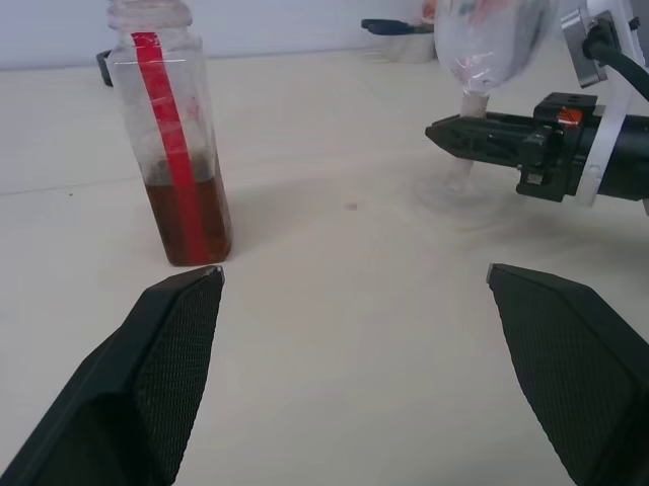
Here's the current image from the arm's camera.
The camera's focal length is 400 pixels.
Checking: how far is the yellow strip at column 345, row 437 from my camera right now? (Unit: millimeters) Not visible.
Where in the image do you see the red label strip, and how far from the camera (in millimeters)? column 173, row 151, 220 millimetres
